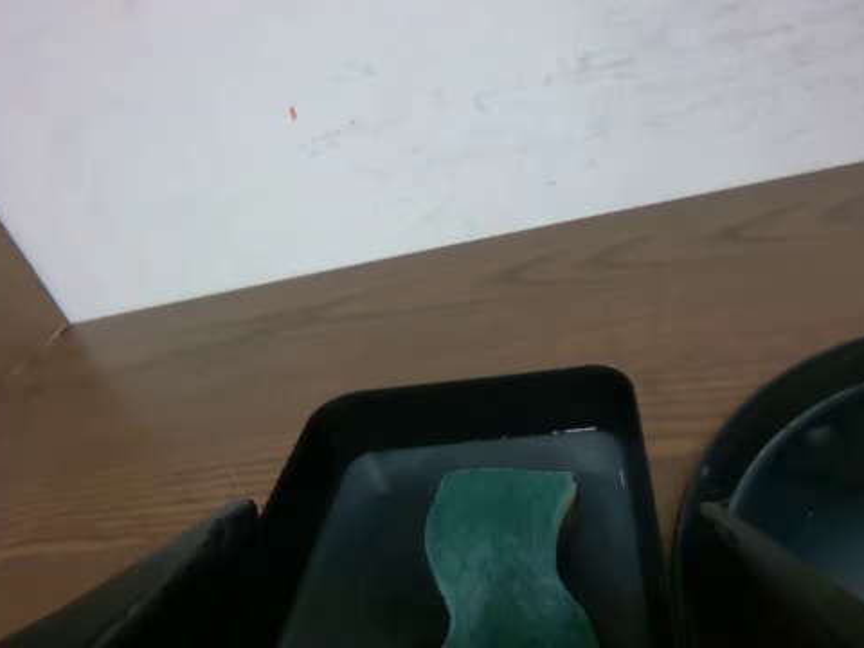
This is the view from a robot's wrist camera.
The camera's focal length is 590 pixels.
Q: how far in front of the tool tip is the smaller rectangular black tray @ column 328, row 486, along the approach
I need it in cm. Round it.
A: 20 centimetres.
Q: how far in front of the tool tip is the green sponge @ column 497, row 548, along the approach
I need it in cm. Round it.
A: 11 centimetres.
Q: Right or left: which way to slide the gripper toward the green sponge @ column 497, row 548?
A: Right.
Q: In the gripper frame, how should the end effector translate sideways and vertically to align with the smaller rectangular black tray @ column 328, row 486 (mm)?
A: Left by 85 millimetres, down by 165 millimetres.
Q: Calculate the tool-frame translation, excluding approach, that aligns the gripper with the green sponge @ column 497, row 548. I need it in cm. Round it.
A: Right by 1 centimetre, down by 12 centimetres.
